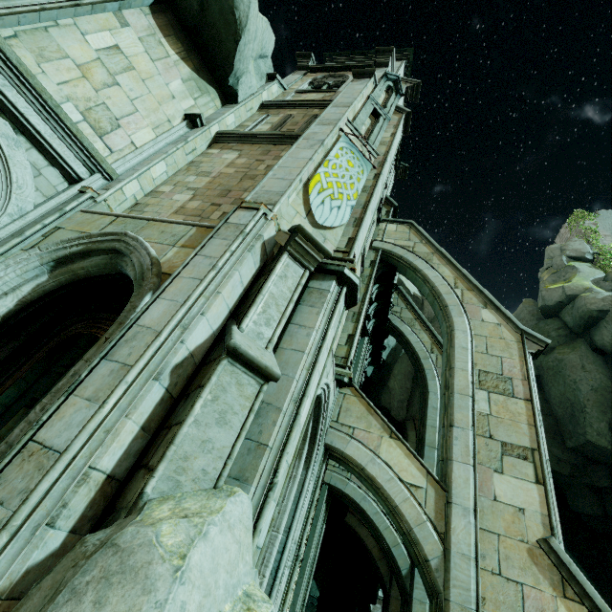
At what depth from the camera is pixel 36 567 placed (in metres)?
2.52

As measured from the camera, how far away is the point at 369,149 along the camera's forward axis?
9750 millimetres

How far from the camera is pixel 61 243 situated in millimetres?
5469

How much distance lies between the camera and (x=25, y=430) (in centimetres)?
310

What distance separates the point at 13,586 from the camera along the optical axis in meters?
2.37

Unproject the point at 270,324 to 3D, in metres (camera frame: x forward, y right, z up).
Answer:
(4.66, -0.55, -0.28)

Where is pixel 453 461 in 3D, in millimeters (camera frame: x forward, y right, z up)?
(7348, 3548, -3731)

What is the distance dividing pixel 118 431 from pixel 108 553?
1182 millimetres

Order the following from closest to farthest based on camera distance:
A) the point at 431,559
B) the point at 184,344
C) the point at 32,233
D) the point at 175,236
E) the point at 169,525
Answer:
the point at 169,525
the point at 184,344
the point at 175,236
the point at 32,233
the point at 431,559

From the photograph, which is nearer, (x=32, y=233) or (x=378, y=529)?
(x=32, y=233)

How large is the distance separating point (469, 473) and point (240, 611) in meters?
6.61

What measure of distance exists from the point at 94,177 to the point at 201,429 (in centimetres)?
687

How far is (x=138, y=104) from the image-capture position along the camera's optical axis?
329 inches

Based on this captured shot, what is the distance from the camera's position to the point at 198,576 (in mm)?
2193

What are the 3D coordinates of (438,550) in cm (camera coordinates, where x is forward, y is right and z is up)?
(633, 274, -505)

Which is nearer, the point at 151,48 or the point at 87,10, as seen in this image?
the point at 87,10

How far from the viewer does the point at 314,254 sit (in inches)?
216

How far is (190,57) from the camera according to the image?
396 inches

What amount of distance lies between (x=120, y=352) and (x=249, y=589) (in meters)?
2.72

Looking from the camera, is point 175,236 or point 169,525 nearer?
point 169,525

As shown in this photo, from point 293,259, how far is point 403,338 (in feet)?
36.7

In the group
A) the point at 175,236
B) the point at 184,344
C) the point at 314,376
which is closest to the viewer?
the point at 184,344

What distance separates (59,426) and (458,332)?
10041 millimetres
